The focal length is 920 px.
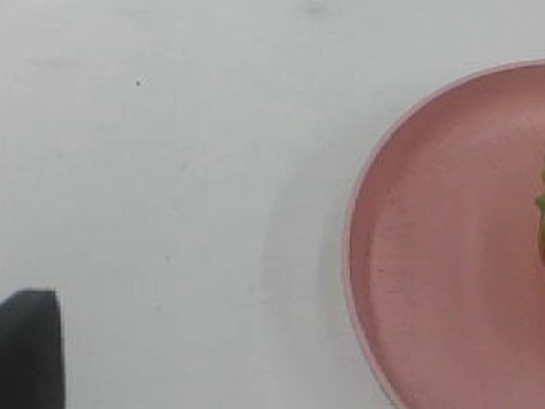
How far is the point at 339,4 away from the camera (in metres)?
0.495

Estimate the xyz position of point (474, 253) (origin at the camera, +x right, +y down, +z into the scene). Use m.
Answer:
(0.087, 0.021, 0.399)

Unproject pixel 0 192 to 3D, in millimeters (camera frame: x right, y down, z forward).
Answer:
(-125, -6, 437)

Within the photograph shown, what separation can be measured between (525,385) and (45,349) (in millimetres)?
286

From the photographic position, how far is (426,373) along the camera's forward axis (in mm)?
370

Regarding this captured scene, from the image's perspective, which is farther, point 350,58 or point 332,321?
point 350,58

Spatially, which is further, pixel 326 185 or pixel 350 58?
pixel 350 58

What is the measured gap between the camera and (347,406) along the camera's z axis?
368 millimetres

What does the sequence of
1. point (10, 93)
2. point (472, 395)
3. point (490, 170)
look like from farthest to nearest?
1. point (10, 93)
2. point (490, 170)
3. point (472, 395)

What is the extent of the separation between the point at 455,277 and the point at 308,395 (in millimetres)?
80

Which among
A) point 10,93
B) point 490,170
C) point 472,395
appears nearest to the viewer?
point 472,395

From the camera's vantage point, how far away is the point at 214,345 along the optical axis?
38.6cm

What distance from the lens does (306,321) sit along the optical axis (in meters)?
0.389

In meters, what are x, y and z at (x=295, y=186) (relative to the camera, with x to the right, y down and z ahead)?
(0.011, -0.008, 0.428)

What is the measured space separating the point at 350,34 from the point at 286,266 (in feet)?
0.476

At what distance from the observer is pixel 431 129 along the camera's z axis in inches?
16.46

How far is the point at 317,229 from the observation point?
0.414 m

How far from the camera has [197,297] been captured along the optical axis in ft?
1.309

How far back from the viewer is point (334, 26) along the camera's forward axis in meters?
0.487

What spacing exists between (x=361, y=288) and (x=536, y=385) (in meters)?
0.078

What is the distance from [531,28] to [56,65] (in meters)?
0.251

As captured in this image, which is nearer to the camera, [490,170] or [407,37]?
[490,170]

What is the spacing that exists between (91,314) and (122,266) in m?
0.025
